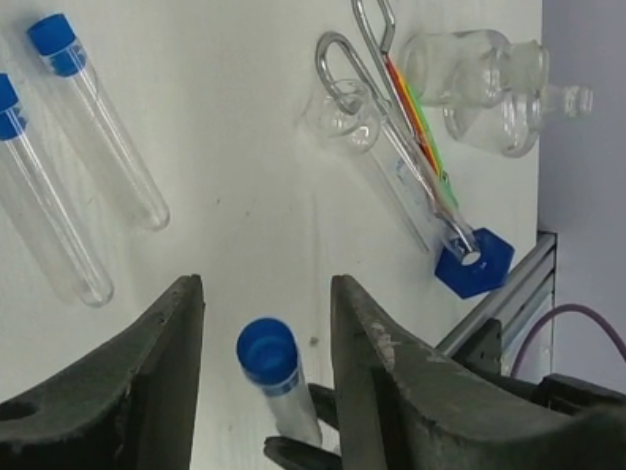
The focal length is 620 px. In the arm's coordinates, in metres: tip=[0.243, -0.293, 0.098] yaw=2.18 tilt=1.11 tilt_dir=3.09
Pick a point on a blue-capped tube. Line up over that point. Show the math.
Blue-capped tube: at (71, 261)
Where the gripper would land: (54, 252)
Offset right in the picture ≈ 0.007 m
Offset up in the picture ≈ -0.004 m
Picture right, in the arm's axes = (cos(yaw), sin(yaw)) = (cos(2.18), sin(2.18)) = (-0.572, 0.820)
Picture up, in the arm's axes = (-sin(yaw), cos(yaw)) = (-0.820, -0.572)
Move = offset right * picture right + offset up * picture up = 0.007 * (-0.572, 0.820) + (-0.004) * (-0.820, -0.572) = (-0.001, 0.008) m
New position = tip + move = (0.243, -0.293) + (-0.001, 0.008) = (0.242, -0.285) m
Length of the move = sqrt((-0.001)^2 + 0.008^2) = 0.008 m
Lined up already (within 0.02 m)? 0.008 < 0.02, so yes
